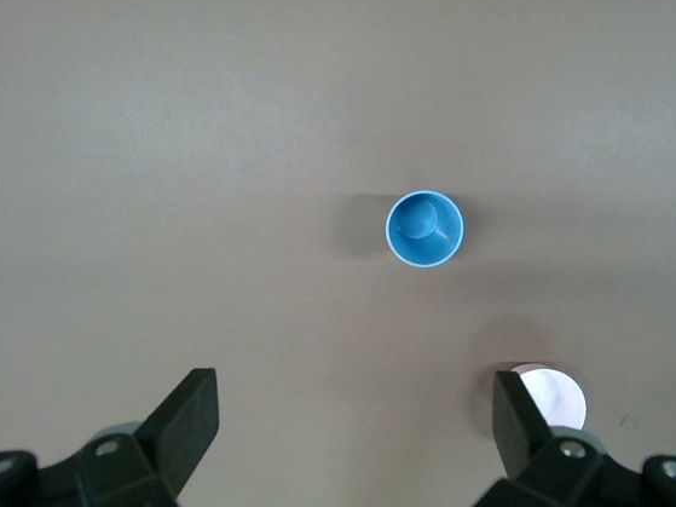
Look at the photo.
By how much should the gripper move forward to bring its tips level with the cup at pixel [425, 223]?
17.4 in
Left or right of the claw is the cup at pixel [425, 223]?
right
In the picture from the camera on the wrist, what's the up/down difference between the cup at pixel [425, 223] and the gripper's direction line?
up by 0.9 in
